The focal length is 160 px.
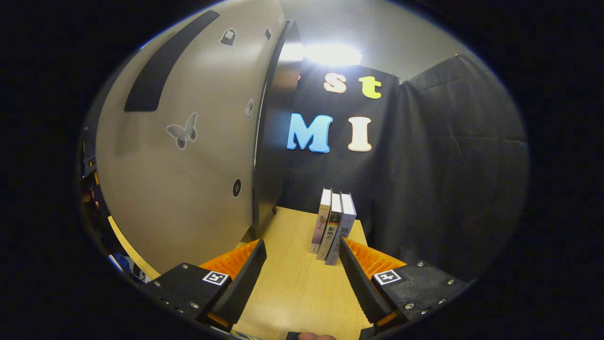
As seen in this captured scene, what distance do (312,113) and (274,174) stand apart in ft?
2.08

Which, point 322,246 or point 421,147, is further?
point 421,147

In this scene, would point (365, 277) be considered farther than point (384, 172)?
No

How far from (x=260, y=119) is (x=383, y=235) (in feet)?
3.00

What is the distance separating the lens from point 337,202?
425 millimetres

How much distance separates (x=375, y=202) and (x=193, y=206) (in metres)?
0.96

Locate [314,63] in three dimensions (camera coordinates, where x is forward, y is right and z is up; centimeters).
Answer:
(97.3, 9.5, 107.0)

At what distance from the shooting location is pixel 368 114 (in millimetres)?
920

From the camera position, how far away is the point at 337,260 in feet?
1.26

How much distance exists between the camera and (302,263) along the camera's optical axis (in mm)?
401

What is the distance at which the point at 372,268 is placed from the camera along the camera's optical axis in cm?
7.7

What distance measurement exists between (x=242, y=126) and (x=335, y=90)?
38.14 inches

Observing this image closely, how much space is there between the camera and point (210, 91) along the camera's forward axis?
146 mm

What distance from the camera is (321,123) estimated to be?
926 mm

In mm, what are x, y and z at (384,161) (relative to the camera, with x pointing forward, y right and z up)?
(902, 544, 89)

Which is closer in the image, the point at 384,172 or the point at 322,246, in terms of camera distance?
the point at 322,246

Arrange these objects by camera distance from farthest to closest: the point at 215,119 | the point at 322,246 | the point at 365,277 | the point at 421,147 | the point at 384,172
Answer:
the point at 384,172, the point at 421,147, the point at 322,246, the point at 215,119, the point at 365,277

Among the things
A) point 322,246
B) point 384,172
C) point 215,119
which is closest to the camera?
point 215,119

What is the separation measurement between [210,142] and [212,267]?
181mm

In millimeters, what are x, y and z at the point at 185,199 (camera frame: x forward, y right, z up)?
(144, -147, -38)

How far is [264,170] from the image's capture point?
40.3 centimetres

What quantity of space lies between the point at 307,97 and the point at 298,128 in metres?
0.28

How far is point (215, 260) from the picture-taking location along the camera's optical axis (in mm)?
84
